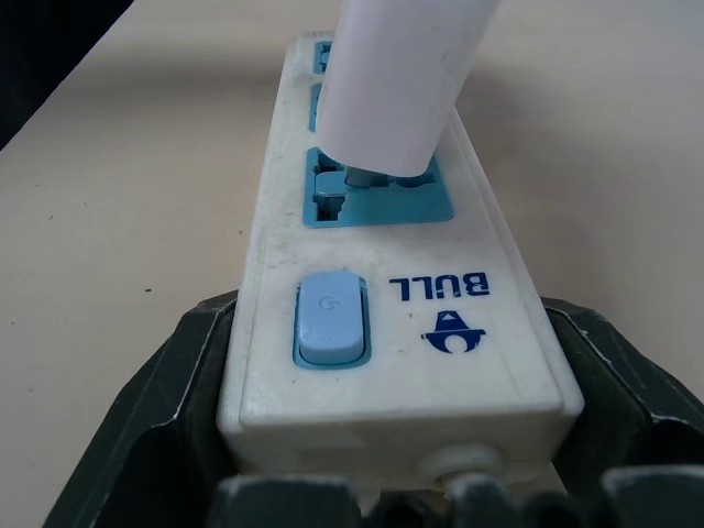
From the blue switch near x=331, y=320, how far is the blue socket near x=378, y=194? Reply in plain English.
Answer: From the blue switch near x=331, y=320 to the blue socket near x=378, y=194 it is 3.5 cm.
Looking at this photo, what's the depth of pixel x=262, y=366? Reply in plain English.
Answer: In camera coordinates, pixel x=262, y=366 has a depth of 6.7 cm.
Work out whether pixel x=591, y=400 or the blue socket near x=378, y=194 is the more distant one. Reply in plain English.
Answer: Comparing the blue socket near x=378, y=194 and pixel x=591, y=400, the more distant object is the blue socket near x=378, y=194.
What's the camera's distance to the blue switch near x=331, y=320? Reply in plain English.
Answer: By my estimate, the blue switch near x=331, y=320 is 6.9 cm from the camera.
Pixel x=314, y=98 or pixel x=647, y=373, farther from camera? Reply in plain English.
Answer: Of pixel x=314, y=98 and pixel x=647, y=373, the one farther from the camera is pixel x=314, y=98.
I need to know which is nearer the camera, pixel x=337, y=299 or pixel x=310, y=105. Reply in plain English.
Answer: The nearer to the camera, of pixel x=337, y=299 and pixel x=310, y=105, is pixel x=337, y=299.
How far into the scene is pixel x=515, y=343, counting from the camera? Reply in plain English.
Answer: Seen from the camera, pixel x=515, y=343 lies at a depth of 6.8 cm.
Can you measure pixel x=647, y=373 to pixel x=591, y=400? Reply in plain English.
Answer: Straight-line distance, pixel x=647, y=373 to pixel x=591, y=400: 0.9 cm.
